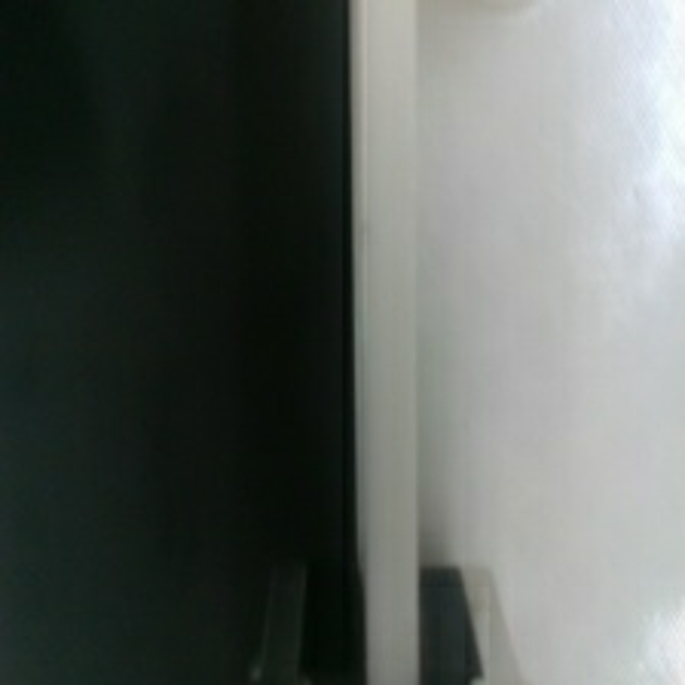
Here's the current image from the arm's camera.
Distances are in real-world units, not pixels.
Going straight from the point at x=105, y=292 to the point at x=13, y=527 covers 1.2 inches.
Seen from the camera, the point at x=65, y=619 lies at a depth of 3.7 inches.
In camera coordinates, the point at x=105, y=99 has a depth of 3.4 inches.
